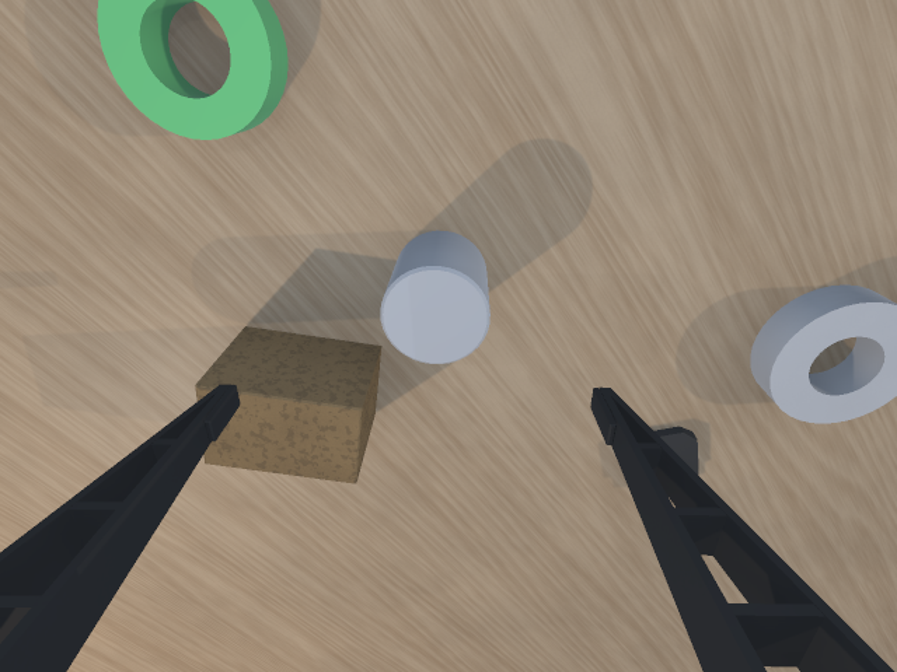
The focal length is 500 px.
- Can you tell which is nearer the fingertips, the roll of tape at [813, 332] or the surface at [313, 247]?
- the surface at [313, 247]
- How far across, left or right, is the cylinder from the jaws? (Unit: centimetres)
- right: 0.5 cm
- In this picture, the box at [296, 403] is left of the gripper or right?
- left
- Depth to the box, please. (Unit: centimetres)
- 20.7 cm
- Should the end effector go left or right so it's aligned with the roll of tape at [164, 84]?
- left
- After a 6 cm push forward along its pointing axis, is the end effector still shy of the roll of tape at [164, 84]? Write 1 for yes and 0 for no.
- 1
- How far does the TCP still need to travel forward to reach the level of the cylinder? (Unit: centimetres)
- 6.3 cm
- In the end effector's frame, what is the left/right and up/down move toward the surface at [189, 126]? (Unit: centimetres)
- left: 9.0 cm and up: 6.2 cm
